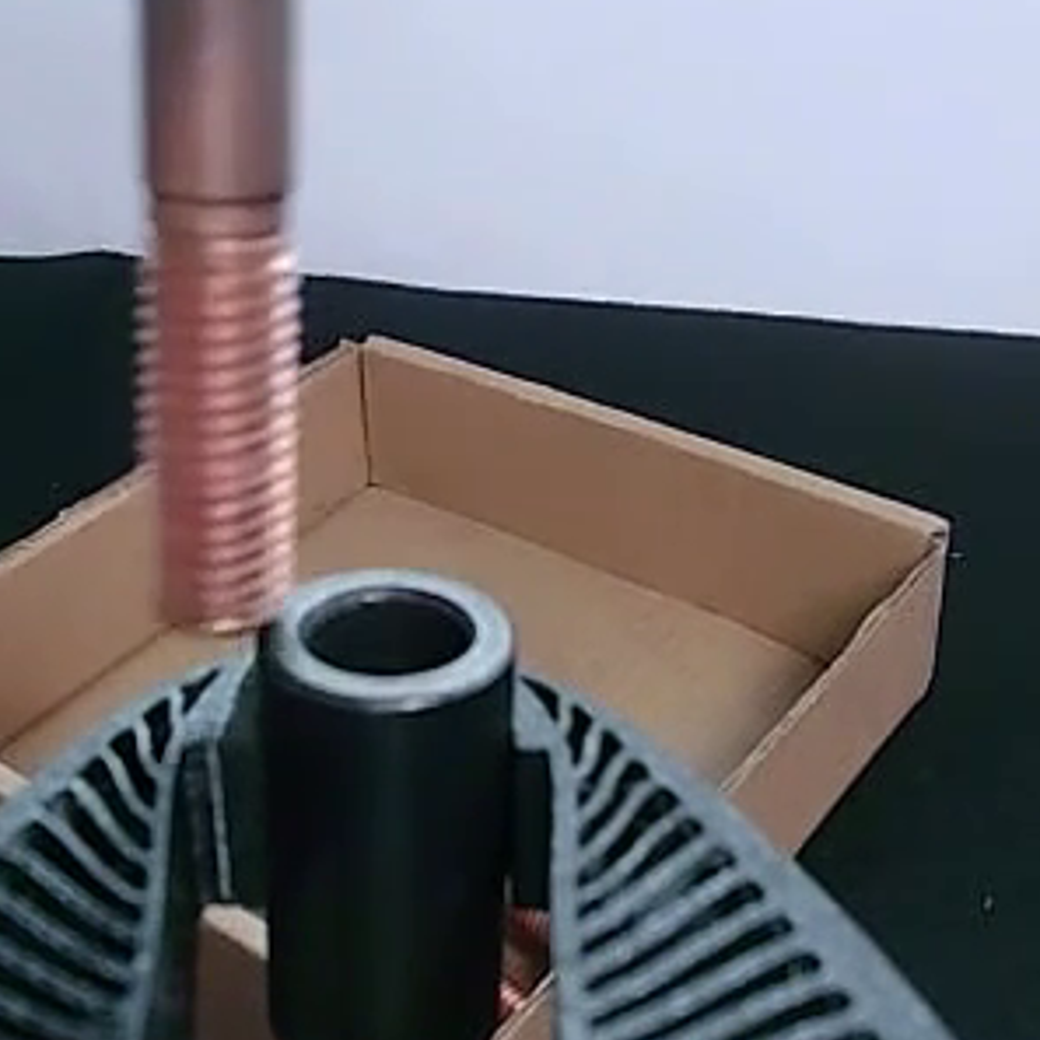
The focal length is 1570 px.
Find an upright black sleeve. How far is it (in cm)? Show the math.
Position in the image: (379, 842)
Endpoints: (264, 831), (512, 831)
Apparent span = 512 − 264 = 248 px
Real span ≈ 1.9 cm
Distance from the camera = focal length × real span ÷ apparent span = 1570 × 1.9 ÷ 248 = 12.0 cm
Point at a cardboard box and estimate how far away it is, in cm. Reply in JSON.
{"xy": [723, 527], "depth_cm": 38.9}
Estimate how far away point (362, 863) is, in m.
0.12
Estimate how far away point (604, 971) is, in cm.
9.4
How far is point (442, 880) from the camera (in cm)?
11.8
